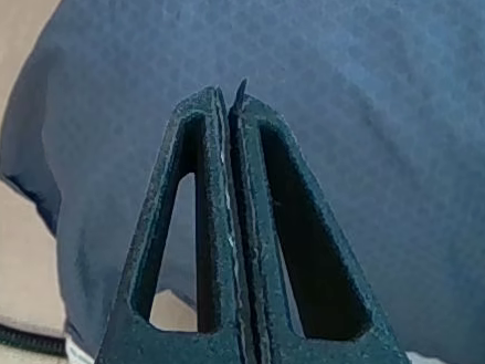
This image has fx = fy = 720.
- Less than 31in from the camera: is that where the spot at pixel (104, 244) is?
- Yep.
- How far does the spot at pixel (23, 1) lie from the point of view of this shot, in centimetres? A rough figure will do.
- About 107cm.
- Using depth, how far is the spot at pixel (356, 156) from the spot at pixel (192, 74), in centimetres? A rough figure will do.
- It's about 8cm.
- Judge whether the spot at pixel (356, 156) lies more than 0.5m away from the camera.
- Nope.
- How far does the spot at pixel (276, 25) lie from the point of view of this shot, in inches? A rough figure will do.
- Looks like 12in.
